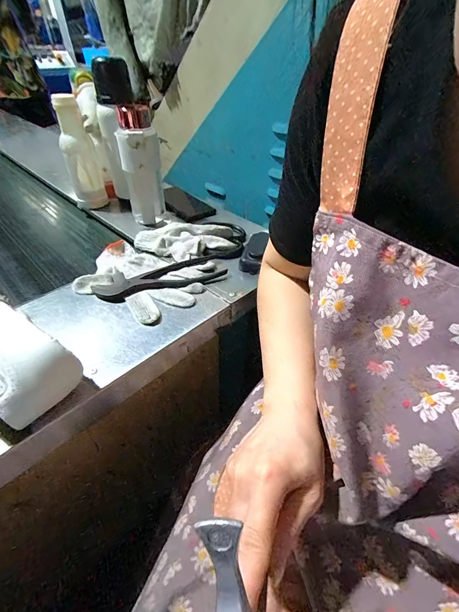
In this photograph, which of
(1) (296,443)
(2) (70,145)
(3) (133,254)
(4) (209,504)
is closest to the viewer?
(1) (296,443)

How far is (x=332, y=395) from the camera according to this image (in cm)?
21.3

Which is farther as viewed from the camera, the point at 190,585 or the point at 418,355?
the point at 190,585

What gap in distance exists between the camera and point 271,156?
1.890 ft

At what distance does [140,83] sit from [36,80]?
1.705m

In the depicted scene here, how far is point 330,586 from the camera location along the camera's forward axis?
23.5 centimetres

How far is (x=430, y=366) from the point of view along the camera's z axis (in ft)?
0.613

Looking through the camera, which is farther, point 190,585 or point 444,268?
point 190,585

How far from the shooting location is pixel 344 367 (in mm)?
214

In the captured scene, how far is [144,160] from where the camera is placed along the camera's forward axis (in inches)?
20.42

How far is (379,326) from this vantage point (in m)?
0.204

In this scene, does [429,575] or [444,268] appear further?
[429,575]

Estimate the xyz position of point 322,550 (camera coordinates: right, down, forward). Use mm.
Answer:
(81, 213, 254)

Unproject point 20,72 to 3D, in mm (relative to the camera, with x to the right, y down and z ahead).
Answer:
(-1346, -1502, 1885)

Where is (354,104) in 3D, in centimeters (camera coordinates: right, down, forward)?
(7.8, -12.6, 18.4)

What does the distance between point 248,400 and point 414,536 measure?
205 mm

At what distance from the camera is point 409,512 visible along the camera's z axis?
0.221m

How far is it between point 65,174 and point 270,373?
0.833 meters

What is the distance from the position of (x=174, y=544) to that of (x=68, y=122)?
676mm

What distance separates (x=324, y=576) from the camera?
24.0 cm

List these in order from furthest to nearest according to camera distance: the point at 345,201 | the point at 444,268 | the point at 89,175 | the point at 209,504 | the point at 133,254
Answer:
the point at 89,175, the point at 133,254, the point at 209,504, the point at 345,201, the point at 444,268

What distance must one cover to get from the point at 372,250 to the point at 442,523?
19.1cm

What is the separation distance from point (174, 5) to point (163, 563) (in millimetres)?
1166
